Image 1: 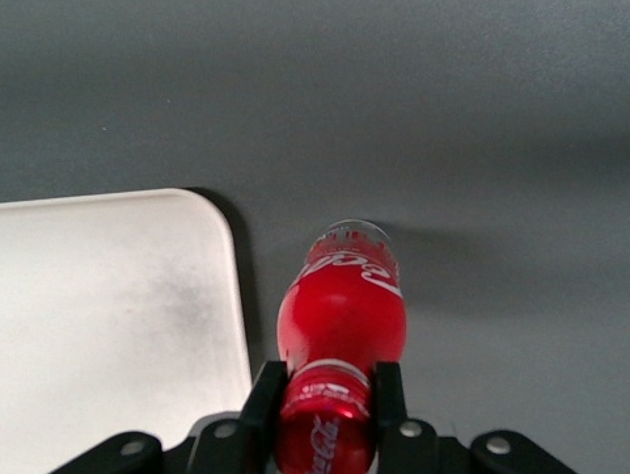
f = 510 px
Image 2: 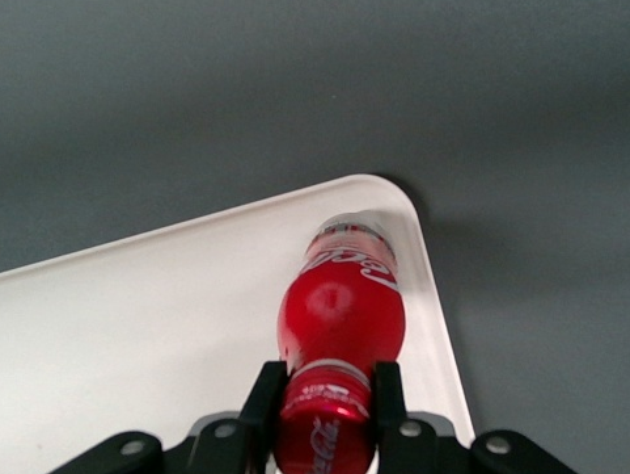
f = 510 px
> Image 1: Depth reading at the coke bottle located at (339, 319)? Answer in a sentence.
The depth of the coke bottle located at (339, 319) is 0.168 m.
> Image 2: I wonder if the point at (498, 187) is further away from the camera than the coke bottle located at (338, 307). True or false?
True
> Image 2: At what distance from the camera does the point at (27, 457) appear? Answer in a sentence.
The camera is separated from the point at (27, 457) by 0.384 m.
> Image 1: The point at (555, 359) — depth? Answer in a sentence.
Looking through the camera, the point at (555, 359) is about 0.300 m away.
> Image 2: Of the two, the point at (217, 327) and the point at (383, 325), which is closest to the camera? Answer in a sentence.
Depth-wise, of the point at (217, 327) and the point at (383, 325), the nearer is the point at (383, 325).
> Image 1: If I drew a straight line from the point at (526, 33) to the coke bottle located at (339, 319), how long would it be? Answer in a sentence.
In the real scene, the point at (526, 33) and the coke bottle located at (339, 319) are separated by 0.201 m, point to point.
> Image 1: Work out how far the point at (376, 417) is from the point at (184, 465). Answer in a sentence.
The distance of the point at (376, 417) from the point at (184, 465) is about 0.048 m.
